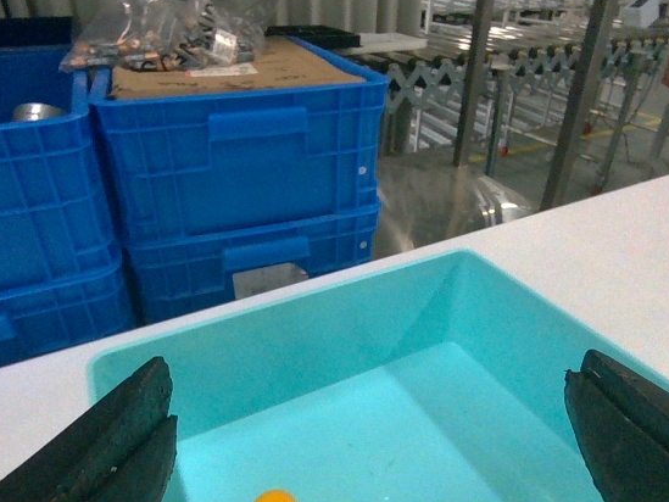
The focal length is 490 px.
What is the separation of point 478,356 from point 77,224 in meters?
0.396

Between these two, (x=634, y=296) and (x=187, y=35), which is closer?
(x=634, y=296)

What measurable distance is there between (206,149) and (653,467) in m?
0.501

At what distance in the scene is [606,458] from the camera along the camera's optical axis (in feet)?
0.297

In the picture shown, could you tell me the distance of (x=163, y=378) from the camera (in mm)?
98

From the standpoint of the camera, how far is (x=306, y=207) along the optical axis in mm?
605

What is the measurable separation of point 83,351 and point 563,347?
42.2 centimetres

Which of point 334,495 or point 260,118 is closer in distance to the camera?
point 334,495

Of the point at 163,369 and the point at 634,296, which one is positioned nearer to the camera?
the point at 163,369

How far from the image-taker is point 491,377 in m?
0.428

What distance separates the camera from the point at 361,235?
65.0 centimetres

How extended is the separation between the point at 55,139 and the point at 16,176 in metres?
0.046

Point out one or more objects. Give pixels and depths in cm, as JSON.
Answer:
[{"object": "steel shelf", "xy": [590, 82], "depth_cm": 113.1}]

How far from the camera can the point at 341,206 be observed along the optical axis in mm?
622

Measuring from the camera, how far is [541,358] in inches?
14.85

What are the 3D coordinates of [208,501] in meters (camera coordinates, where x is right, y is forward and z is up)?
(-0.085, 0.332, -0.170)

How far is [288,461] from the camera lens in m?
0.360

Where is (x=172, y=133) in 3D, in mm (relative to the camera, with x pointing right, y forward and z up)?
(-165, 502, 120)
